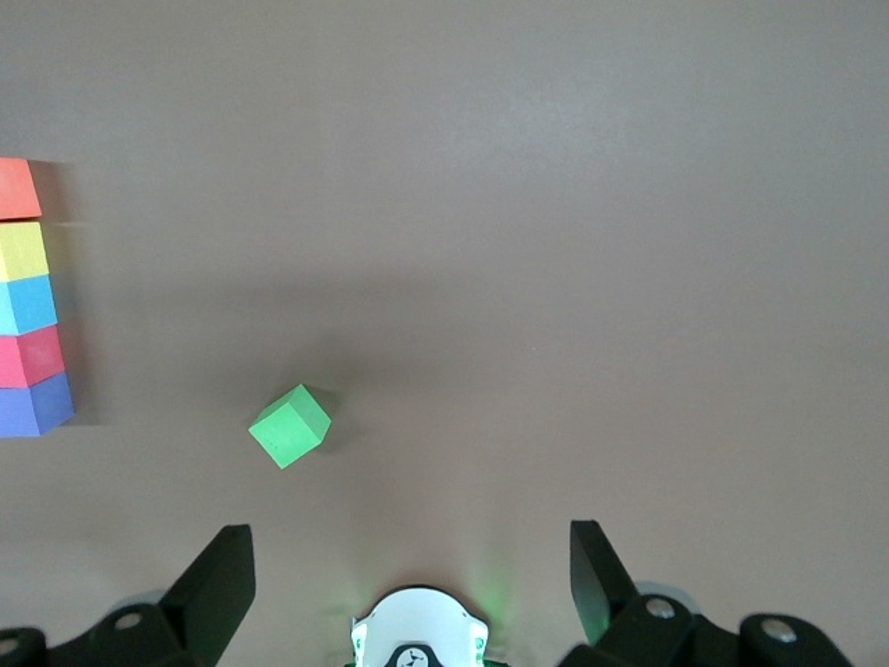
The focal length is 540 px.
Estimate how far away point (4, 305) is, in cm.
57.0
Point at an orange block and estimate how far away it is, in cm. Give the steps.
Pixel: (20, 204)
Edges: (20, 159), (20, 218)
Apparent size = 218 - 159 = 59 px
Real size ≈ 6.4 cm
Depth = focal length · real size / apparent size = 540 · 6.4 / 59 = 58.6 cm
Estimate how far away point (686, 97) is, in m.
0.57
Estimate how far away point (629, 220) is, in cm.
60.4
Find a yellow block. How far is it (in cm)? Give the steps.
Pixel: (22, 256)
Edges: (21, 223), (24, 277)
Apparent size = √((24 - 21)² + (277 - 223)²) = 54 px
Real size ≈ 5.9 cm
Depth = focal length · real size / apparent size = 540 · 5.9 / 54 = 59.0 cm
